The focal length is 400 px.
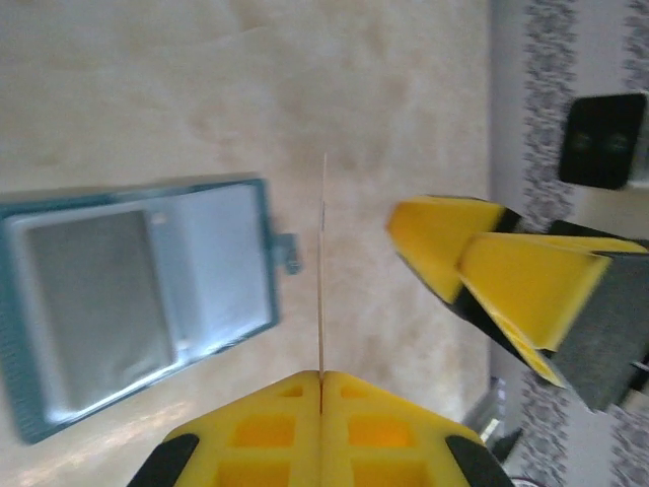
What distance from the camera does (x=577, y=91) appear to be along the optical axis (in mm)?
617

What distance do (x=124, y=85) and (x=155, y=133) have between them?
2.7cm

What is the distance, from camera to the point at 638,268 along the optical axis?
4.65 inches

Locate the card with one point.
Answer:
(320,283)

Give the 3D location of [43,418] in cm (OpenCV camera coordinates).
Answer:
(-12.0, 7.5, 17.2)

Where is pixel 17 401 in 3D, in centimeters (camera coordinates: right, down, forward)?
(-12.6, 6.5, 16.6)

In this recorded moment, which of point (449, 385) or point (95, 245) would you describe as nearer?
point (95, 245)

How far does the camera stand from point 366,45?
1.202 feet

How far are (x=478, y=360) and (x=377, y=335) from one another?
0.315 metres

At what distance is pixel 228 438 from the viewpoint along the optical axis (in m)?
0.064

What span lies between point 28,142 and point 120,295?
3.09 inches

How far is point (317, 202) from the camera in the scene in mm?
321

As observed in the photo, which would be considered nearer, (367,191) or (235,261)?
(235,261)

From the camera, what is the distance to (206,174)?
241mm

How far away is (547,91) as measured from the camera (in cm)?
64.4

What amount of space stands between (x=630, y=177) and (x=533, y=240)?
0.264 feet

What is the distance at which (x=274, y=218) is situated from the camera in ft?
0.935

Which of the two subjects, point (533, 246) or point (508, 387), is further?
point (508, 387)
